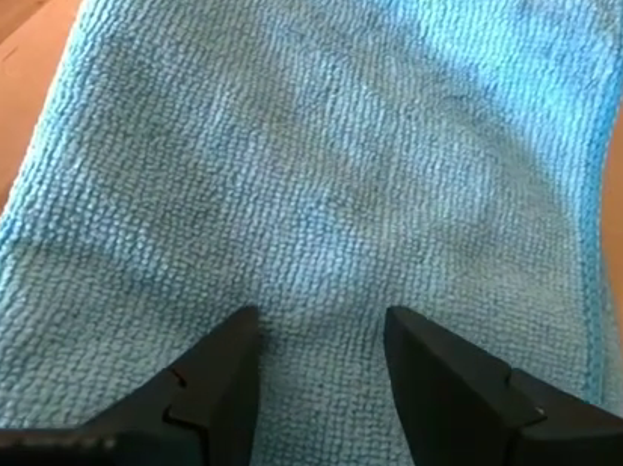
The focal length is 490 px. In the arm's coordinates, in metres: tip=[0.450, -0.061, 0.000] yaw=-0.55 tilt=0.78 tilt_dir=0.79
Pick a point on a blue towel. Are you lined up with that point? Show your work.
Blue towel: at (319, 296)
Going straight down, the gripper lands at: (323, 336)
Offset right in the picture ≈ -0.001 m
Offset up in the picture ≈ 0.010 m
Picture right, in the arm's axes = (cos(yaw), sin(yaw)) = (cos(-0.55), sin(-0.55)) = (0.853, -0.523)
Picture up, in the arm's axes = (-sin(yaw), cos(yaw)) = (0.523, 0.853)
Move = offset right × picture right + offset up × picture up = -0.001 × (0.853, -0.523) + 0.010 × (0.523, 0.853) = (0.004, 0.009) m
New position = tip + move = (0.450, -0.061) + (0.004, 0.009) = (0.454, -0.052) m
Length of the move = √(0.004² + 0.009²) = 0.010 m
Lined up (within 0.02 m)? 0.010 < 0.02, so yes
